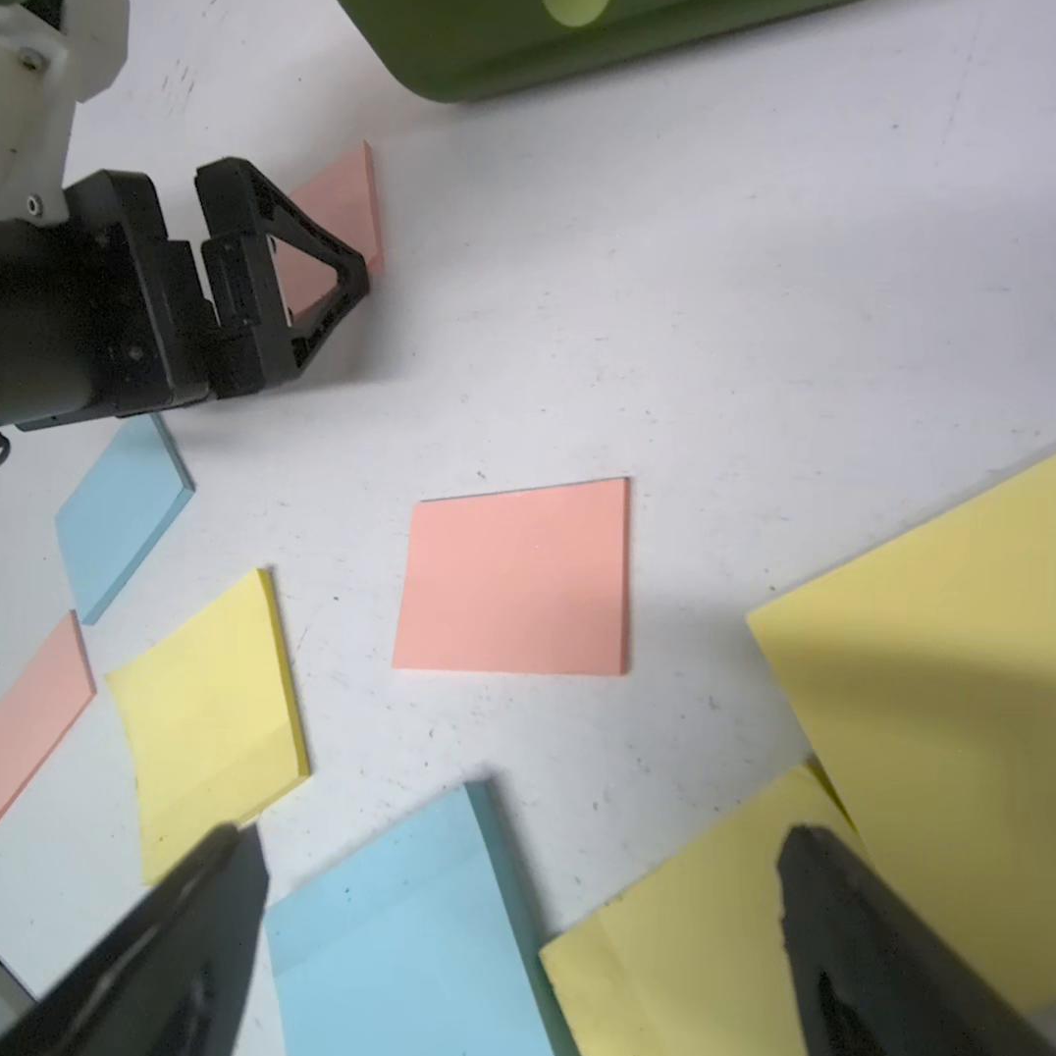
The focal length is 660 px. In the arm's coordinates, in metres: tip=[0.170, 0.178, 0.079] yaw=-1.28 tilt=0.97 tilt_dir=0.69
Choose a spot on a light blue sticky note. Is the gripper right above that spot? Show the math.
Light blue sticky note: at (403, 941)
Where the gripper would land: (667, 833)
Offset right in the image ≈ -0.068 m
Offset up in the image ≈ -0.026 m
Image right, in the arm's axes = (cos(yaw), sin(yaw)) = (cos(-1.28), sin(-1.28)) = (0.287, -0.958)
Image up, in the arm's axes = (-sin(yaw), cos(yaw)) = (0.958, 0.287)
Move = offset right · image right + offset up · image up = -0.068 · (0.287, -0.958) + (-0.026) · (0.958, 0.287) = (-0.044, 0.058) m
Target = tip + move = (0.170, 0.178) + (-0.044, 0.058) = (0.126, 0.236) m
Length of the move = √((-0.044)² + 0.058²) = 0.073 m
Lined up (within 0.02 m)? 0.073 ≥ 0.02, so no
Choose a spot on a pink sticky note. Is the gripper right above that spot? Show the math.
Pink sticky note: at (514, 598)
Where the gripper would land: (667, 833)
Offset right in the image ≈ -0.040 m
Offset up in the image ≈ 0.057 m
Image right, in the arm's axes = (cos(yaw), sin(yaw)) = (cos(-1.28), sin(-1.28)) = (0.287, -0.958)
Image up, in the arm's axes = (-sin(yaw), cos(yaw)) = (0.958, 0.287)
Move = offset right · image right + offset up · image up = -0.040 · (0.287, -0.958) + 0.057 · (0.958, 0.287) = (0.043, 0.055) m
Target = tip + move = (0.170, 0.178) + (0.043, 0.055) = (0.213, 0.233) m
Length of the move = √(0.043² + 0.055²) = 0.070 m
Lined up (within 0.02 m)? 0.070 ≥ 0.02, so no
